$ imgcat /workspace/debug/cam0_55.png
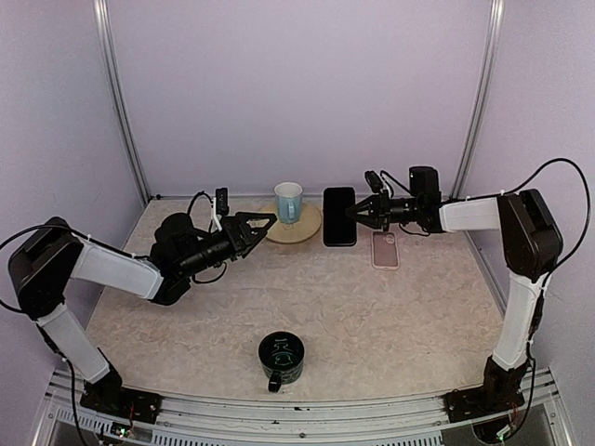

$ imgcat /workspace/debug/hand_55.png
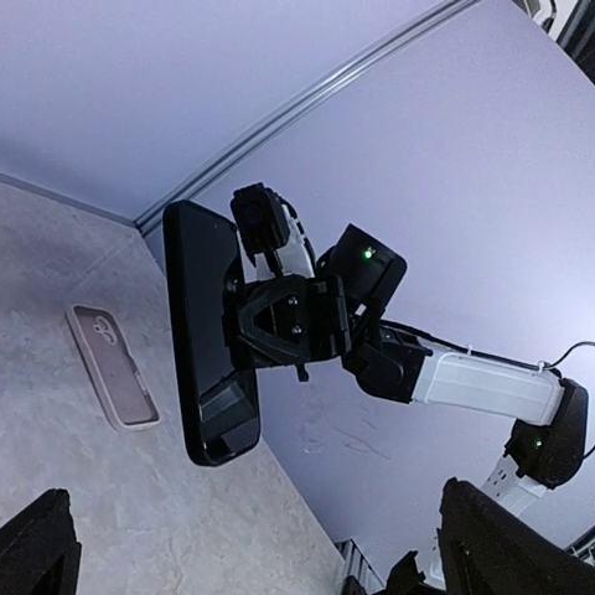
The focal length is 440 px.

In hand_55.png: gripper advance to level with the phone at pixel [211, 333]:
15.0 cm
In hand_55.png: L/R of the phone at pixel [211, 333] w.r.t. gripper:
left
